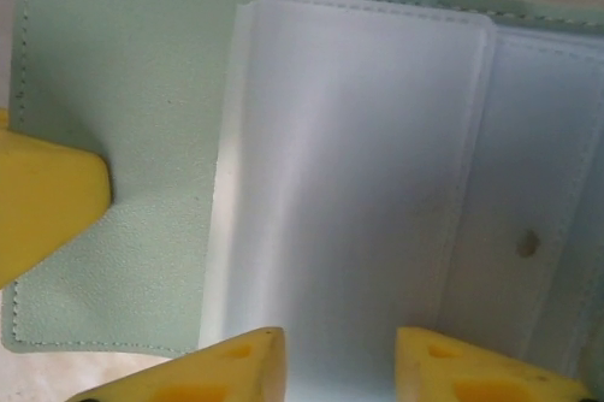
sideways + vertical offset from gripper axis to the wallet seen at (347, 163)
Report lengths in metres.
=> right: 0.001 metres, up: 0.035 metres
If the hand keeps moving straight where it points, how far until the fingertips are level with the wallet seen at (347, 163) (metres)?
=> about 0.012 metres
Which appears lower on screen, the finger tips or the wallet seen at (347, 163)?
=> the finger tips
